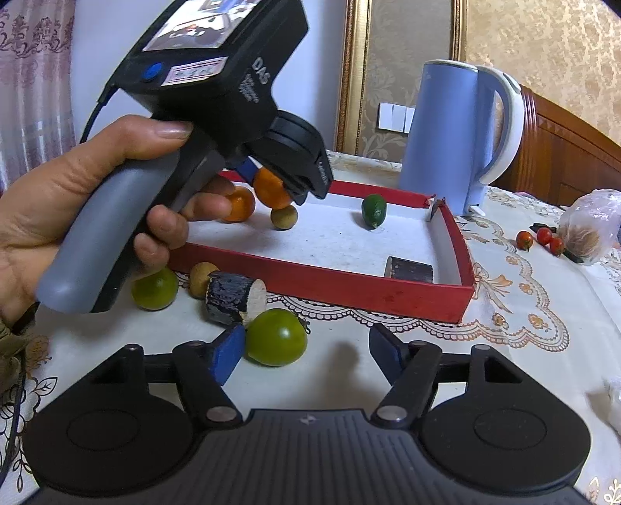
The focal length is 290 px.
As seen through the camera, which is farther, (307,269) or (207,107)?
(307,269)

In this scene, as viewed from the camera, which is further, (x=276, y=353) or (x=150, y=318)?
(x=150, y=318)

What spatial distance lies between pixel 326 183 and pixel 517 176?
3.209ft

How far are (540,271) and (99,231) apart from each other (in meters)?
0.415

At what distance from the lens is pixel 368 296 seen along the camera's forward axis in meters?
0.201

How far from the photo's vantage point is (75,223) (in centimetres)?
10.0

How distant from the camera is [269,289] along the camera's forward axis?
0.717 feet

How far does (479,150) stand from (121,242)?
43.1 cm

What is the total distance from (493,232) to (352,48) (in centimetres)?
73.2

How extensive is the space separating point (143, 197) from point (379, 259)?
21.5cm

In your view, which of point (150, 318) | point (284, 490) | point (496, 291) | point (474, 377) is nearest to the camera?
point (284, 490)

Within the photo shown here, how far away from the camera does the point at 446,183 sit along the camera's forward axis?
0.382m

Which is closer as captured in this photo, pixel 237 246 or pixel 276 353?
pixel 276 353

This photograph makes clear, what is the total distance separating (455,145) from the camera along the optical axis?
1.158 ft

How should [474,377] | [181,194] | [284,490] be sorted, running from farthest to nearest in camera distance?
1. [181,194]
2. [474,377]
3. [284,490]

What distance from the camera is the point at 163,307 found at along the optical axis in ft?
0.638

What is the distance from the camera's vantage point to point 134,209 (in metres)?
0.111

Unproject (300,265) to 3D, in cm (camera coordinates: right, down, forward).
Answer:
(-0.5, 0.4, 19.9)

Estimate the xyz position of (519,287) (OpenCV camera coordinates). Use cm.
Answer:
(22.4, 3.0, 24.6)

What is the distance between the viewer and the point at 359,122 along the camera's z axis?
86.2 cm

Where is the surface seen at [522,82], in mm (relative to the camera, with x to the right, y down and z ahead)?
(836, -683, 733)

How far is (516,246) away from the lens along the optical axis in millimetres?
329

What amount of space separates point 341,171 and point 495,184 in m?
0.761
